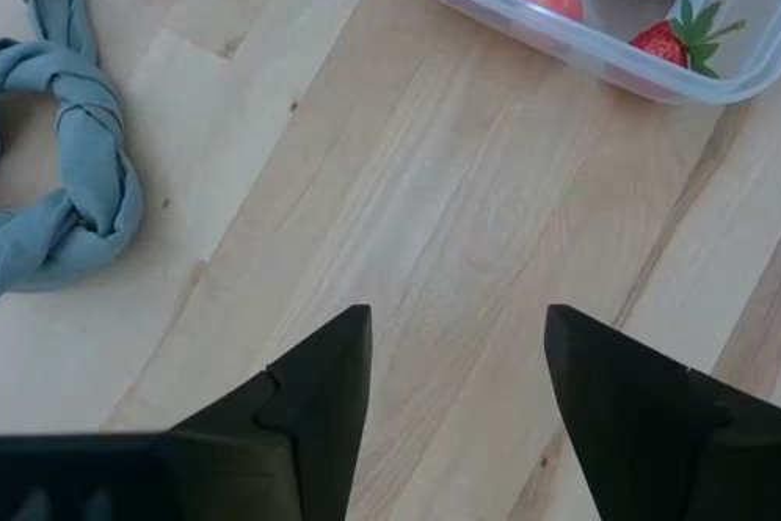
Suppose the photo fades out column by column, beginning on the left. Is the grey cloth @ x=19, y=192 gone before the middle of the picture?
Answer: yes
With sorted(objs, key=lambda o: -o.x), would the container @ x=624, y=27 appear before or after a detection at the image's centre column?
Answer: before
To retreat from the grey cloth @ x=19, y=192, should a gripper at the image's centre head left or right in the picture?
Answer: right
